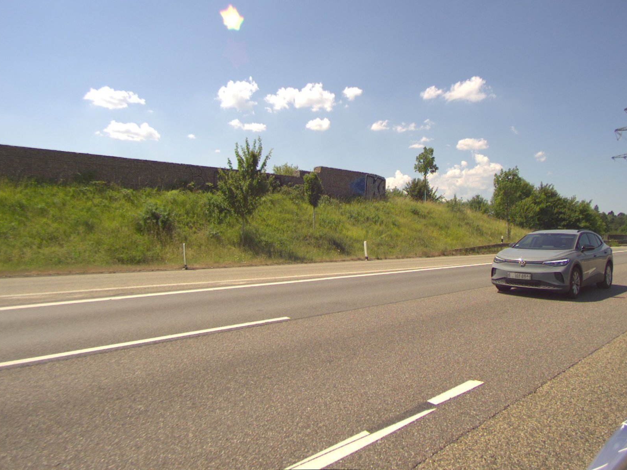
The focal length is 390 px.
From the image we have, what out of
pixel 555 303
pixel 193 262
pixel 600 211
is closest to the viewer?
pixel 555 303

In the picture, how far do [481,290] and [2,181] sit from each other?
22.7 metres

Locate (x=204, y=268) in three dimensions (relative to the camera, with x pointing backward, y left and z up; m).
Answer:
(-16.15, 4.49, -1.34)

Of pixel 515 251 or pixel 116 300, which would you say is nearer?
pixel 116 300

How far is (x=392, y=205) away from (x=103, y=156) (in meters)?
22.1

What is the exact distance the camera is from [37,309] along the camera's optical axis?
742cm

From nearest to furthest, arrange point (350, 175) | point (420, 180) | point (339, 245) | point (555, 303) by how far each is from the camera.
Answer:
1. point (555, 303)
2. point (339, 245)
3. point (350, 175)
4. point (420, 180)

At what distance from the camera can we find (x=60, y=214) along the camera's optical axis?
771 inches

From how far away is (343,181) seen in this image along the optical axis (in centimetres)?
3329

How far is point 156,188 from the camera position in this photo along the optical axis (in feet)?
79.7

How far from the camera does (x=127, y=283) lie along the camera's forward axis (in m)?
11.2

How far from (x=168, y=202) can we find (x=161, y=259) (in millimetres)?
4789

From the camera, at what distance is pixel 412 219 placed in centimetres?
3274

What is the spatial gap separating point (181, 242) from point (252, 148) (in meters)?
6.19

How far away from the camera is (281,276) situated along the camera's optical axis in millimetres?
12982

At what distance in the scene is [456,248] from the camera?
2706 cm

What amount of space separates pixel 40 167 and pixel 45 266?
922cm

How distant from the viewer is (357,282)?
11.2 metres

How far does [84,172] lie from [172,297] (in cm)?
1763

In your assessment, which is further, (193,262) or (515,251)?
(193,262)

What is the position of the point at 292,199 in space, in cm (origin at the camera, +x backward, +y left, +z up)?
(-2863, 157, 252)

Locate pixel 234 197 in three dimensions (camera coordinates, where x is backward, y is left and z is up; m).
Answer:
(-21.34, 4.27, 1.96)

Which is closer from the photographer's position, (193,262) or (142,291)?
(142,291)
